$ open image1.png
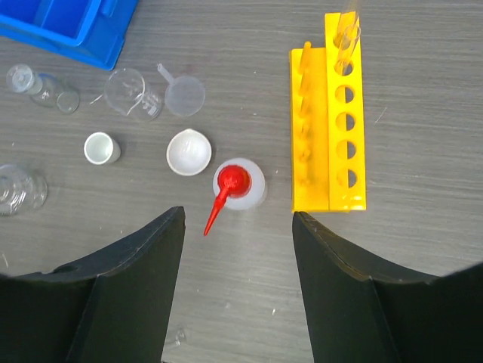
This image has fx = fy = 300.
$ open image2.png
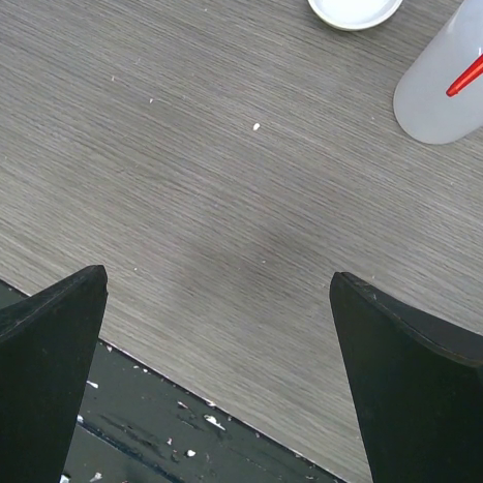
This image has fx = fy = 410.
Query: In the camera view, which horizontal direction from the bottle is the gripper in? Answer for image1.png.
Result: right
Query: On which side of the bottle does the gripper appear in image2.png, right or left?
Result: left
